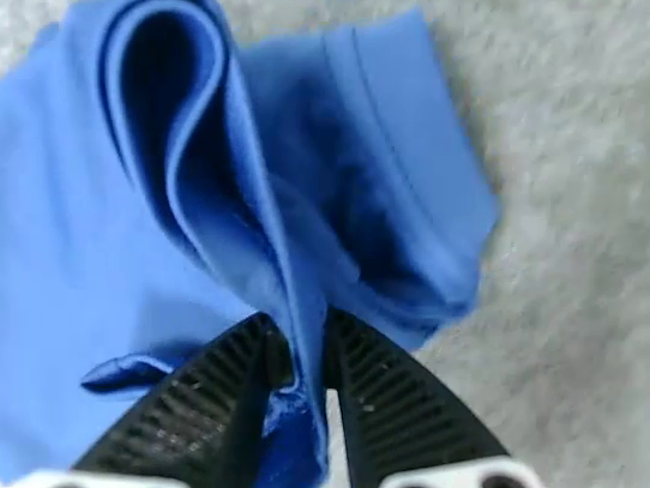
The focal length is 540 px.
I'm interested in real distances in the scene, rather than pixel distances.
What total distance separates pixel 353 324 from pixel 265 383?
22mm

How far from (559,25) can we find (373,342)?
3.90 inches

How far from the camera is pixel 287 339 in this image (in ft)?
0.385

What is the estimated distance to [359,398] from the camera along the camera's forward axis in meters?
0.095

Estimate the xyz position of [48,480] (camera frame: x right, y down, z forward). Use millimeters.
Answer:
(-38, 32, 75)

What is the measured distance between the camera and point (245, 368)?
0.341 ft

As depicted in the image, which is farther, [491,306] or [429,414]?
[491,306]

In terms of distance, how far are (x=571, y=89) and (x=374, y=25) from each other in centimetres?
5.8

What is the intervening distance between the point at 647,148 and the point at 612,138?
11 mm

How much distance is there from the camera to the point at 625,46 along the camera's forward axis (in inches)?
5.73

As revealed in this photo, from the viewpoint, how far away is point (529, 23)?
0.469ft

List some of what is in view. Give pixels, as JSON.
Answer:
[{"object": "blue shirt", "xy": [134, 221]}]

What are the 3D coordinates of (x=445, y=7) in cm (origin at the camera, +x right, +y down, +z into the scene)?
(3.1, -6.2, 14.1)

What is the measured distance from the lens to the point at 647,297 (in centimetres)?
18.1

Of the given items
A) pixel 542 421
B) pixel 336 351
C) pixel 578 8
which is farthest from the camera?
pixel 542 421

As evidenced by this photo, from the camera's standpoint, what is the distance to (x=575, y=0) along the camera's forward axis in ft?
0.461

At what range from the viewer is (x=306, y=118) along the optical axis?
0.472 feet

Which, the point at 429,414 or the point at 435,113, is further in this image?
the point at 435,113
